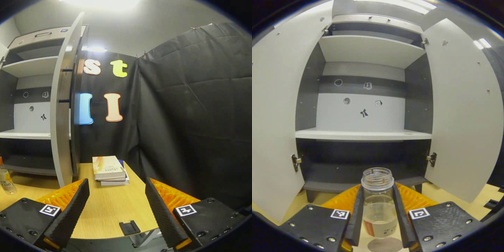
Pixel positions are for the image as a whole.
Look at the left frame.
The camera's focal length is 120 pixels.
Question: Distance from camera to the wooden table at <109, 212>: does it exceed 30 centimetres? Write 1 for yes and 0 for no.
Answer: 1

